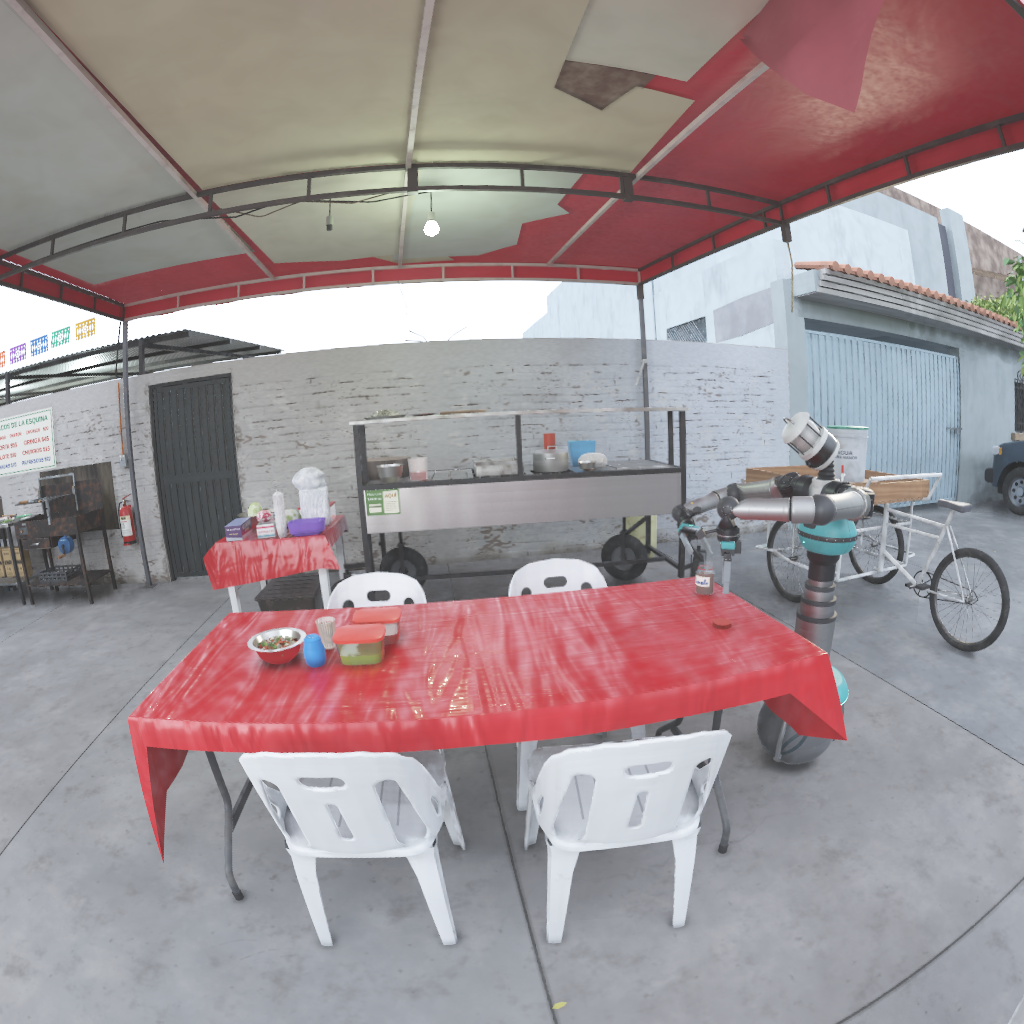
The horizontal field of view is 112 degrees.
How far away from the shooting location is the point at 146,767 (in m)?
0.977

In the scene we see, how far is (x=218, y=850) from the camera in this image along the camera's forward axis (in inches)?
53.89

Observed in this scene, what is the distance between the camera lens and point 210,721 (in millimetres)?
1006

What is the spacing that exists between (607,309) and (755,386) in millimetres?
6737

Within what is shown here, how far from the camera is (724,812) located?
137.8 cm

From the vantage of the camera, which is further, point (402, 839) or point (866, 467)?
point (866, 467)

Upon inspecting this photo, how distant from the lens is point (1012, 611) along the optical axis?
8.509 ft

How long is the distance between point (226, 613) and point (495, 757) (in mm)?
2830

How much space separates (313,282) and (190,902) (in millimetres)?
4737

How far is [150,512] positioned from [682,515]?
16.422 ft

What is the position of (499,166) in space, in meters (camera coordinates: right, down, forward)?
(-0.070, -1.946, 2.501)

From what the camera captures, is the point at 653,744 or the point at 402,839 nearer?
the point at 653,744

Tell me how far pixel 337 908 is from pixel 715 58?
3.348 meters

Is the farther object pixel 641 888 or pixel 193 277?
pixel 193 277

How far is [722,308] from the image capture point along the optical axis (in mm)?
6699

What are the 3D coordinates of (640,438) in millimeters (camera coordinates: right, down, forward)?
(1308, -748, 5176)

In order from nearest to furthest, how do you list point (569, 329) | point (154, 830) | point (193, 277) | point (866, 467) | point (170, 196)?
point (154, 830)
point (170, 196)
point (193, 277)
point (866, 467)
point (569, 329)

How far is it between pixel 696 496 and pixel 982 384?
20.605 feet

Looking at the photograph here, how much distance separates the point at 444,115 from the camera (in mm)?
1948

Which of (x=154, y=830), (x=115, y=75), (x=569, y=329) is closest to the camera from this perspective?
(x=154, y=830)

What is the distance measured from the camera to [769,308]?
564.9 cm

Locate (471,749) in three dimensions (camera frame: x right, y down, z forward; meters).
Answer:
(-0.175, 1.023, 2.090)

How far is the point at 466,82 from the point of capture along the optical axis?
5.527 feet
